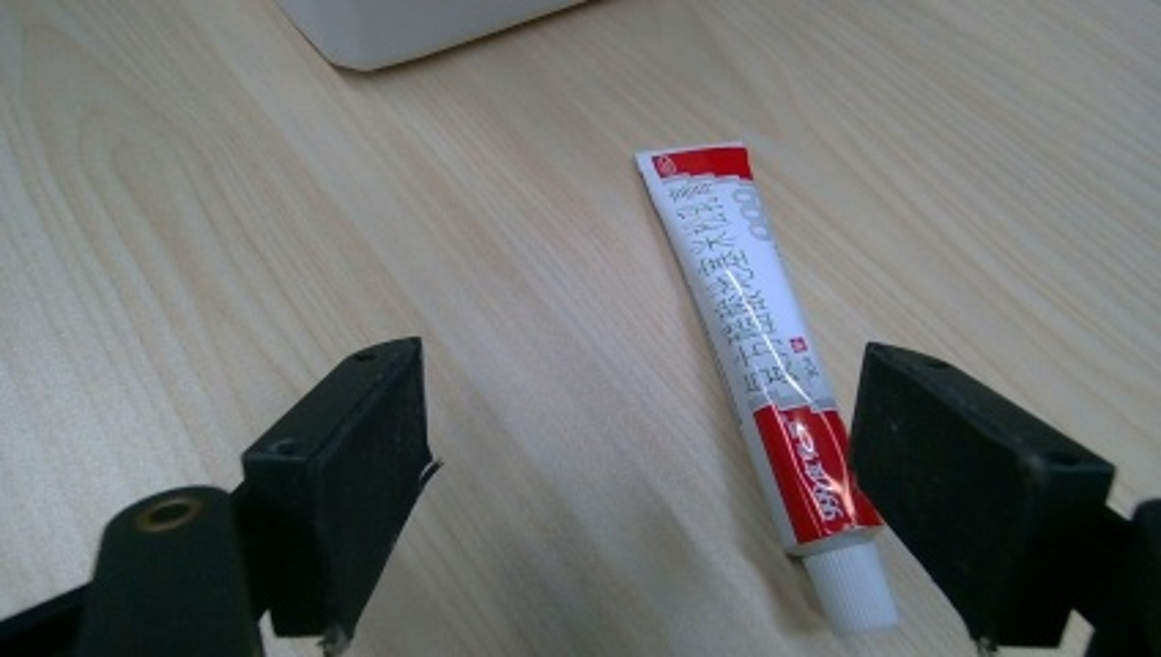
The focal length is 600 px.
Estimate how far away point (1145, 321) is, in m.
0.19
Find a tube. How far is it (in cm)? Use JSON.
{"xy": [699, 179], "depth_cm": 17.2}
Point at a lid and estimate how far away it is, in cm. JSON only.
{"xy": [847, 578], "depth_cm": 12.1}
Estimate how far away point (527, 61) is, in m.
0.20
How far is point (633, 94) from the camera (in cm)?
19.8
